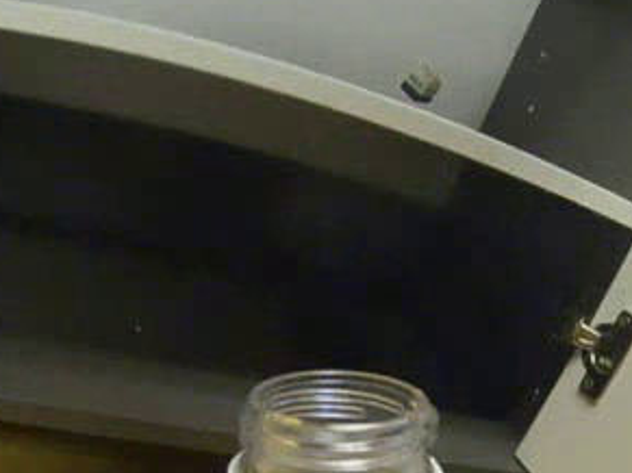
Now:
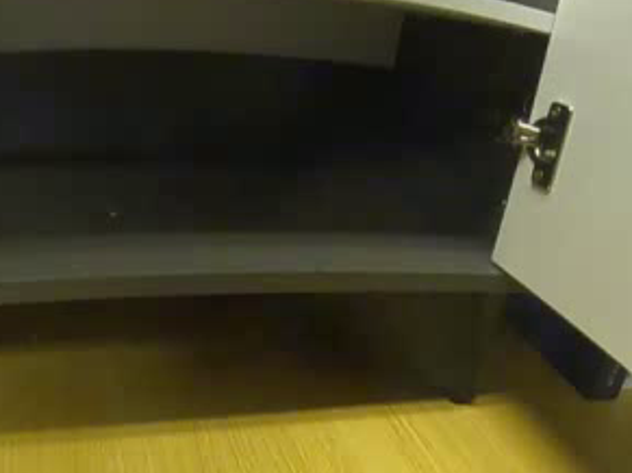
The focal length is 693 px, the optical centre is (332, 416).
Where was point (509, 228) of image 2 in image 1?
[541, 428]
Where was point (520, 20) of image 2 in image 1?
[605, 209]
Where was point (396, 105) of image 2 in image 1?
[440, 248]
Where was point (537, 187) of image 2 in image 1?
[584, 396]
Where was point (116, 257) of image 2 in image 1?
[140, 390]
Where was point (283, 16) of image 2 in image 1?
[352, 133]
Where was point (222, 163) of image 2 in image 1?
[253, 279]
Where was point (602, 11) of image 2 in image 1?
out of view
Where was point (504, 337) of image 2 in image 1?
out of view
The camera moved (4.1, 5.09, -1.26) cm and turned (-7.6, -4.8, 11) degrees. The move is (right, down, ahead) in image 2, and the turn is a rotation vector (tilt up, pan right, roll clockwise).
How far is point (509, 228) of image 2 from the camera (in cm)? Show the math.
Same point in image 1: (541, 428)
Lens distortion: too large to triangulate
Depth ≈ 36.8 cm
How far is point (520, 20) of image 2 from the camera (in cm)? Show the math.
Same point in image 1: (605, 209)
Lens distortion: too large to triangulate
Depth ≈ 30.5 cm
